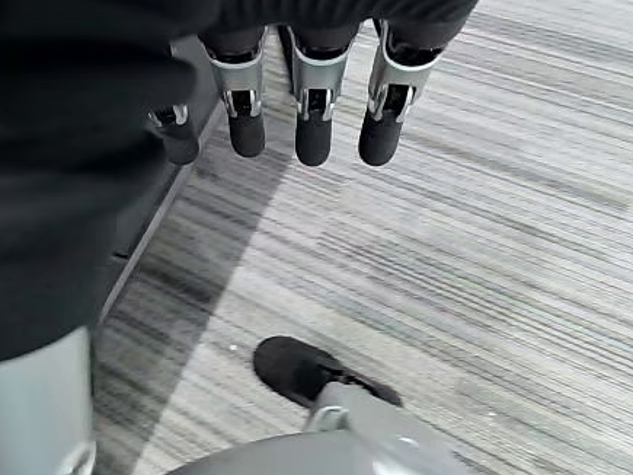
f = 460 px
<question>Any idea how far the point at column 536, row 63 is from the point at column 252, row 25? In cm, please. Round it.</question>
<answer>67 cm.</answer>
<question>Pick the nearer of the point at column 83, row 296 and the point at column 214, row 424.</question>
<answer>The point at column 83, row 296.</answer>
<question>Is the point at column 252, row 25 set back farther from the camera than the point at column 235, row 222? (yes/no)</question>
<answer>No.</answer>
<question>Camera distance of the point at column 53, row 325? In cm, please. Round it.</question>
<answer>6 cm.</answer>
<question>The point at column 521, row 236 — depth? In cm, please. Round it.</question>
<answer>59 cm.</answer>
